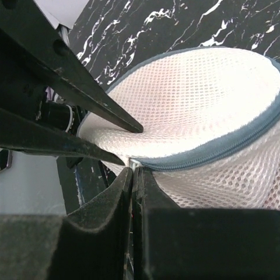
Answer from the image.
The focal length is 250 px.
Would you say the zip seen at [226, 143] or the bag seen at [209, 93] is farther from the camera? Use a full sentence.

Measured from the camera, the farther of the zip seen at [226, 143] and the bag seen at [209, 93] is the bag.

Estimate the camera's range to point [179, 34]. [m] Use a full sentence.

From where the picture was taken, point [179, 34] is about 0.362 m away.

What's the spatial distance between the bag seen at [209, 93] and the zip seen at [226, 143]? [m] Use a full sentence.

As the crow flies, the bag seen at [209, 93] to the zip seen at [226, 143] is 0.065 m.

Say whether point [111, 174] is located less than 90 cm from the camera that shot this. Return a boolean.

True

